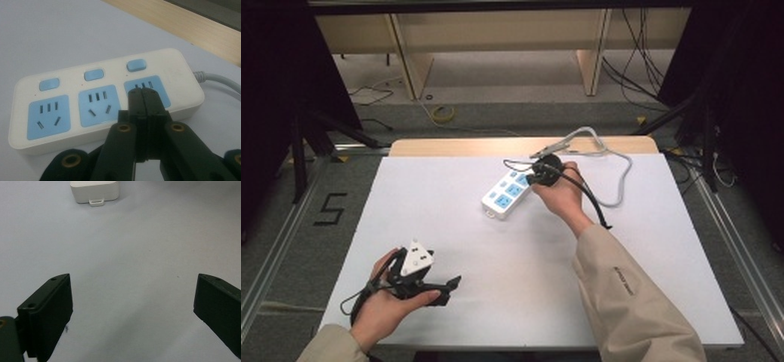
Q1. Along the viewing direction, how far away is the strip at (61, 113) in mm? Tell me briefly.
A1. Depth: 140 millimeters.

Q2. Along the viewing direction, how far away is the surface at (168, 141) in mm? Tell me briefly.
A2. Depth: 67 millimeters.

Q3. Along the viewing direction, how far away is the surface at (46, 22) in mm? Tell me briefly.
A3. Depth: 254 millimeters.

